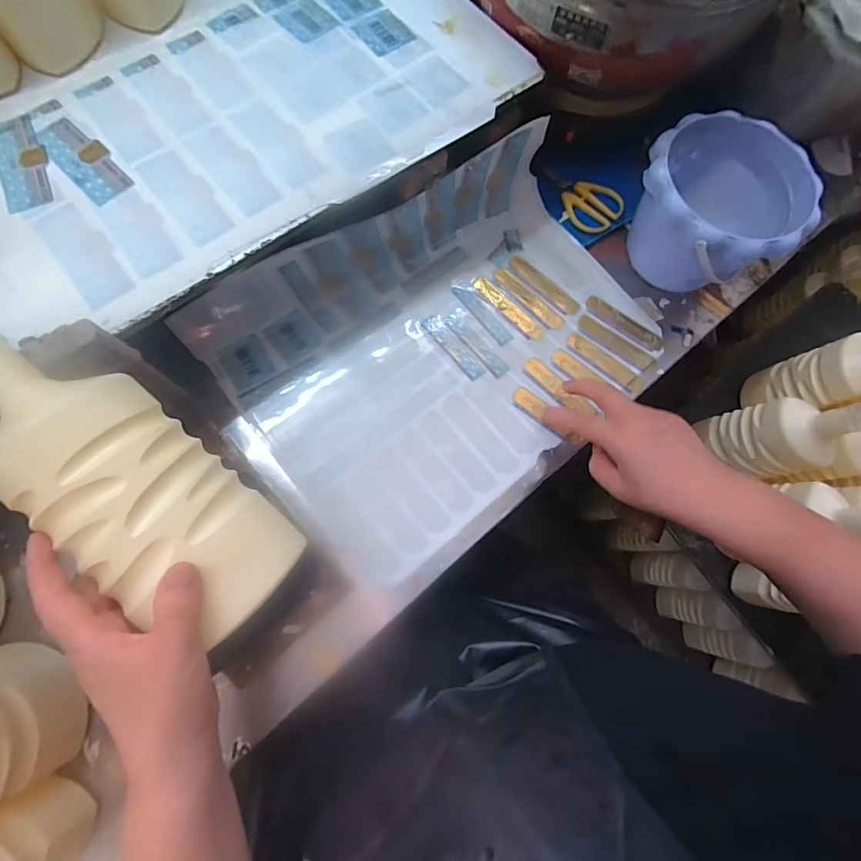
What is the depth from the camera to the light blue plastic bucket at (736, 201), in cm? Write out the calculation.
Opposite edges: (634, 212), (822, 212)
True span across the line of sight: about 19.1 cm
Apparent span = 822 - 634 = 188 px
Focal length: about 440 px
Depth = focal length * true span / apparent span = 440 * 19.1 / 188 = 44.7 cm
